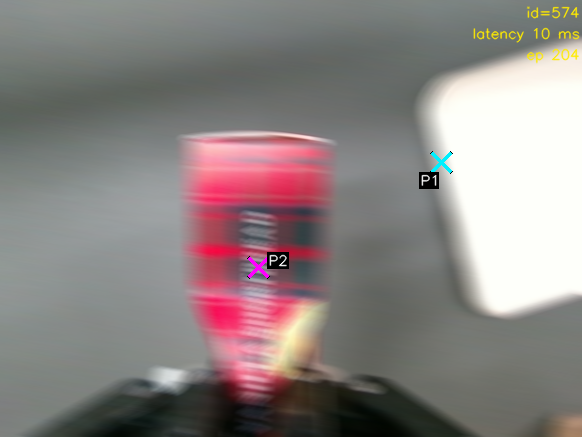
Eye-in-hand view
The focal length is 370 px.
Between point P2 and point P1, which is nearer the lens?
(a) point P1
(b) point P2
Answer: b
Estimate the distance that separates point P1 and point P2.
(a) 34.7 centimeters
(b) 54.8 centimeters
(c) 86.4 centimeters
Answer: a
